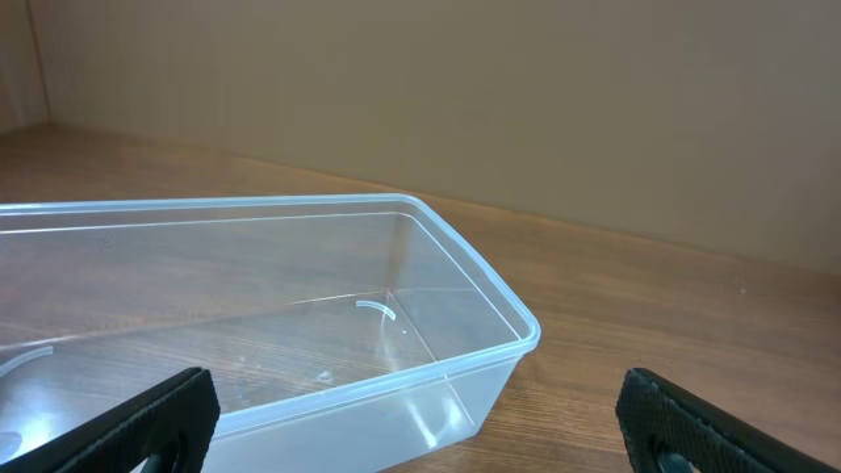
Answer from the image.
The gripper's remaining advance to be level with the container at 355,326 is 22.1 centimeters.
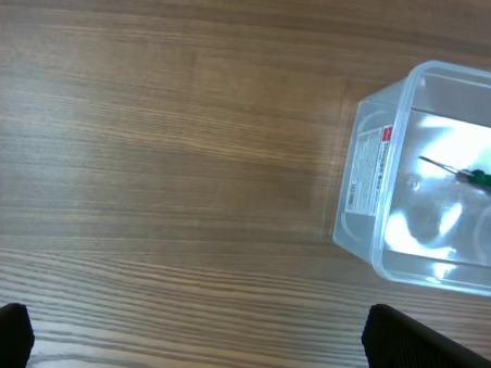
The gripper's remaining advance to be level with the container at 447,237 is 27.2 centimeters.
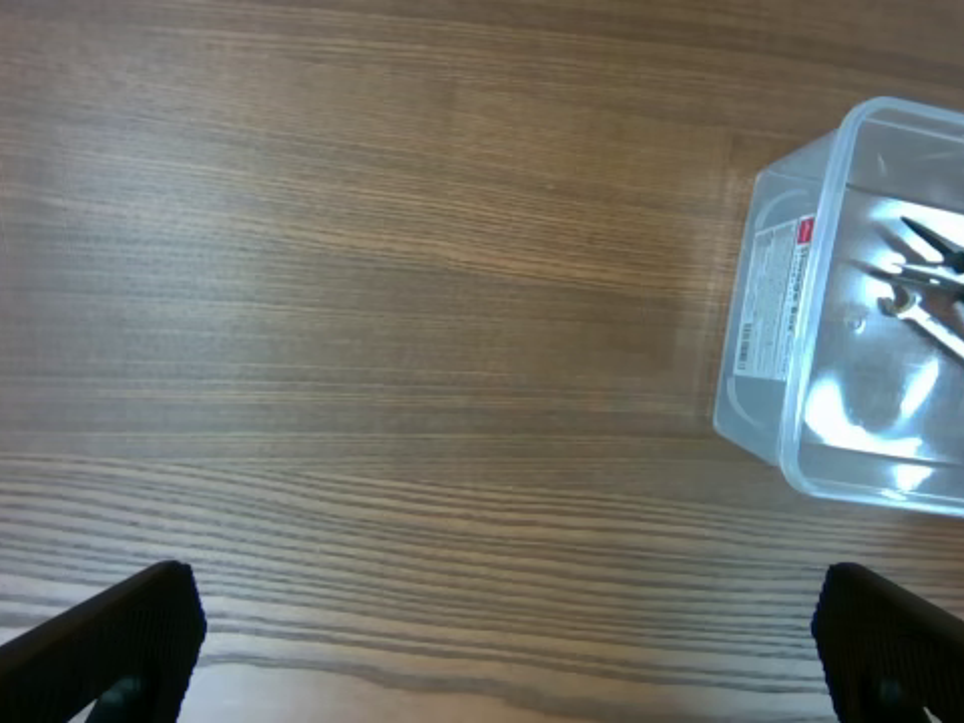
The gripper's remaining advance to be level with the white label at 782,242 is 26.2 centimeters.
